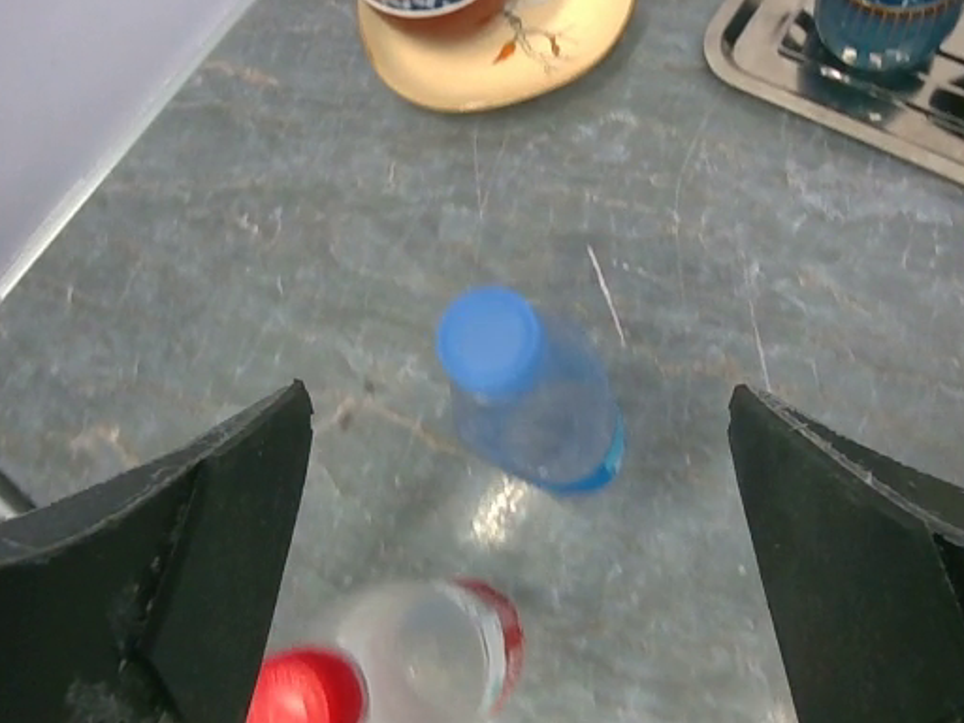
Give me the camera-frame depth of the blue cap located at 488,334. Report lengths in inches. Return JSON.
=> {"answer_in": 8.6}
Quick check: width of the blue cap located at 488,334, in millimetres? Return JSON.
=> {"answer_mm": 31}
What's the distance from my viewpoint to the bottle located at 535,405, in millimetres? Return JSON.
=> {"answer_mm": 237}
